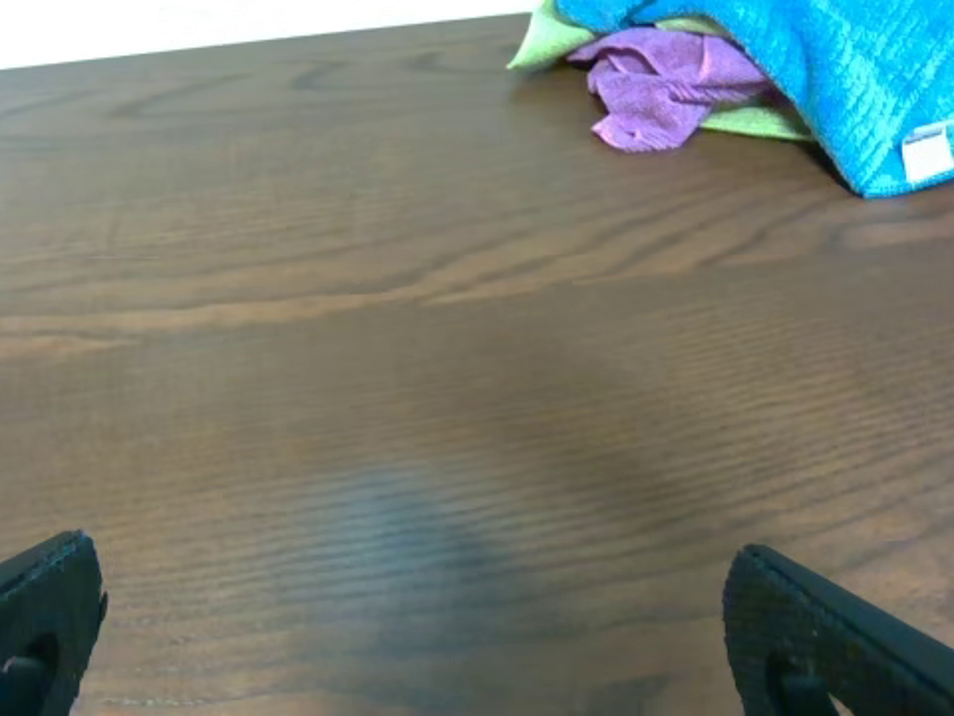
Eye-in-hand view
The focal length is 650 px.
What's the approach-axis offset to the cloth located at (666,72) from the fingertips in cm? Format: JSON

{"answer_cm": 36.7}

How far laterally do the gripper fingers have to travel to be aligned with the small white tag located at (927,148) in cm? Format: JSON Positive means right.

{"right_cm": 28.2}

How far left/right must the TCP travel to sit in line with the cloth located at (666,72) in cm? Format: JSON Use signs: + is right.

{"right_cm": 15.9}

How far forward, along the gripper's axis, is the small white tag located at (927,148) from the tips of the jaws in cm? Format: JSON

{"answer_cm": 29.5}

